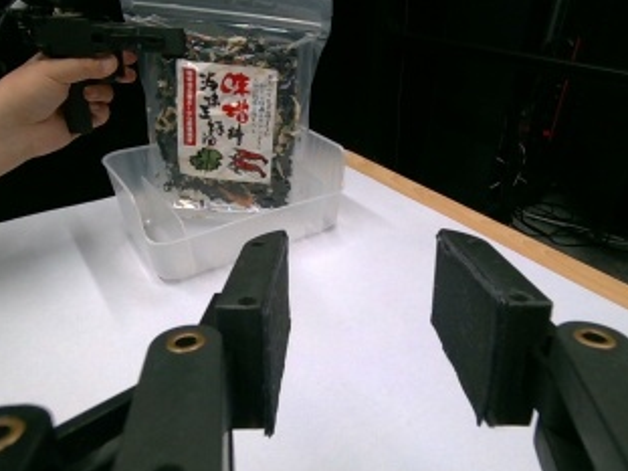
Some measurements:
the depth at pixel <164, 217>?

49.2 cm

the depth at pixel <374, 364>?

34.1 cm

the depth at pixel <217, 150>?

47.0 cm

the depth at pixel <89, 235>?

49.2 cm

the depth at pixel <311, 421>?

29.9 cm

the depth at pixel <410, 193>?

62.0 cm

